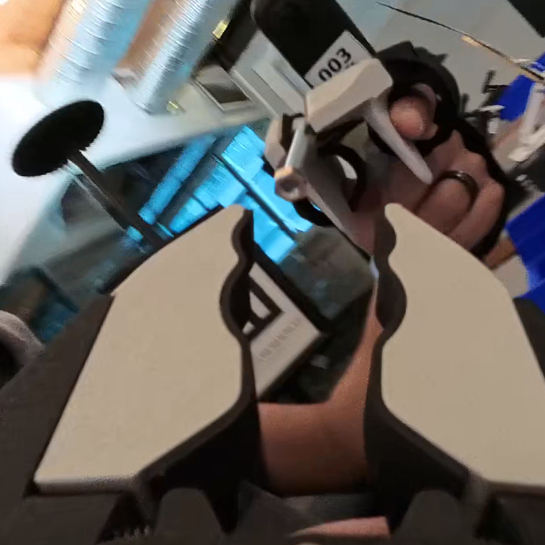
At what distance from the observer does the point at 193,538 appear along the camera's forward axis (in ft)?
0.186

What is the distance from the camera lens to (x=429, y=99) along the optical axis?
21.7cm

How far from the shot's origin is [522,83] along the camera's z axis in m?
1.780

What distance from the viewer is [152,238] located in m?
1.852

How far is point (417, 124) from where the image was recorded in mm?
196

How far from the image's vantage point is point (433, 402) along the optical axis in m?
0.071

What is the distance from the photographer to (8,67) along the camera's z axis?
3439 millimetres
